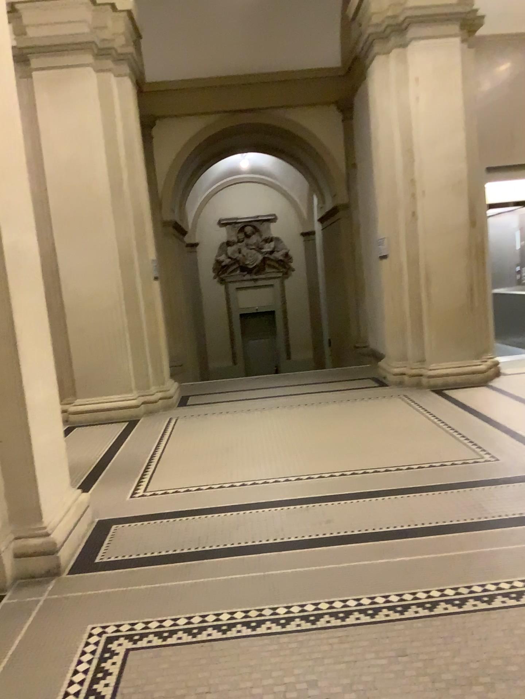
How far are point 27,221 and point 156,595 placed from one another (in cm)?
212

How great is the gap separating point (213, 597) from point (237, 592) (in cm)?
12

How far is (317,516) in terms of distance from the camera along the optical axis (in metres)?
3.51

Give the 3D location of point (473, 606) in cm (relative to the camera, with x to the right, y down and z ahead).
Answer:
(89, 112, 244)

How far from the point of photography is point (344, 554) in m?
2.99

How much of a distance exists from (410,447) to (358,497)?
39.3 inches

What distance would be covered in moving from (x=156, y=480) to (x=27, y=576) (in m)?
1.46

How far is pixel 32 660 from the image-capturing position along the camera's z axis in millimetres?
2334

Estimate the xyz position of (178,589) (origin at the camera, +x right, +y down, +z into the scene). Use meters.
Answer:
(-0.40, 1.20, 2.80)

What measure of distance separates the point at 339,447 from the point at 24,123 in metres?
3.27

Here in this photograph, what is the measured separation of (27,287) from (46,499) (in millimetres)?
1191

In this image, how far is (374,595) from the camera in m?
2.59

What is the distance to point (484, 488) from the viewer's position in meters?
3.68

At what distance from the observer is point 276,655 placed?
2.25 metres

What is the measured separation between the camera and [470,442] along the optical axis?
4520 millimetres

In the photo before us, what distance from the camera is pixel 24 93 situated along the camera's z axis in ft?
10.9

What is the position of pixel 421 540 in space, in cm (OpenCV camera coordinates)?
(84, 105, 305)

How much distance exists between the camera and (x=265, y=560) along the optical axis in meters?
3.01
